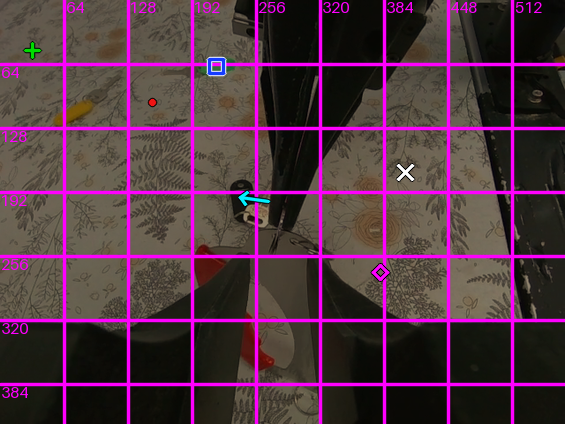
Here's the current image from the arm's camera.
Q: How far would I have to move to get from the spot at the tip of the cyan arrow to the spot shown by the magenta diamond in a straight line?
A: 14.3 centimeters
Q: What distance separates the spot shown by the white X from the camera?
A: 32.9 centimeters
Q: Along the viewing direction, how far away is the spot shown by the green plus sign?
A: 48.0 centimeters
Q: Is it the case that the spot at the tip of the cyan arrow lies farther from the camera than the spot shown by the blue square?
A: no
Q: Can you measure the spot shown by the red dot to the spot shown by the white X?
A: 29.9 centimeters
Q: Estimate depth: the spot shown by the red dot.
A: 40.6 centimeters
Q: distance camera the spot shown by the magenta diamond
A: 27.9 centimeters
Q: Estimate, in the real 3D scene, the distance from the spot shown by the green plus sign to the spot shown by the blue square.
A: 28.1 centimeters
